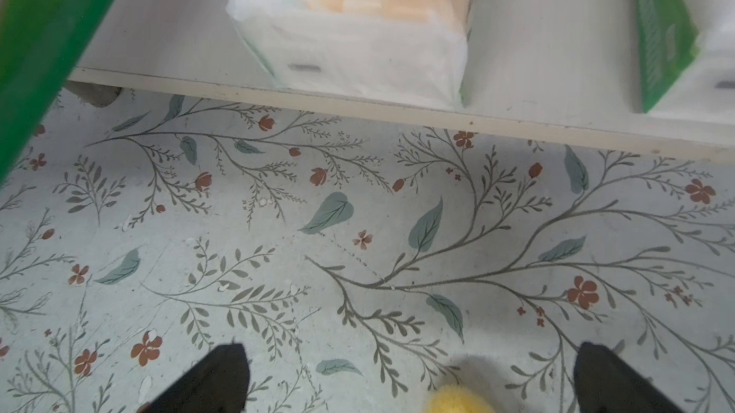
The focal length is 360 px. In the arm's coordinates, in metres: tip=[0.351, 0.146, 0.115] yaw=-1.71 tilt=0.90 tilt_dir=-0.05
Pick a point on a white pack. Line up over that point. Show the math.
White pack: at (349, 5)
Spot straight below the gripper: (433, 354)
Error right in the image ≈ -0.018 m
Error up in the image ≈ 0.100 m
Image right, in the arm's axes = (cos(yaw), sin(yaw)) = (cos(-1.71), sin(-1.71)) = (-0.139, -0.990)
Image up, in the arm's axes = (-sin(yaw), cos(yaw)) = (0.990, -0.139)
Move = error right × image right + error up × image up = -0.018 × (-0.139, -0.990) + 0.100 × (0.990, -0.139) = (0.102, 0.004) m
Goal = tip + move = (0.351, 0.146) + (0.102, 0.004) = (0.453, 0.150) m
Distance to move = √(0.102² + 0.004²) = 0.102 m
Lined up before moving (within 0.02 m)? 0.102 ≥ 0.02, so no
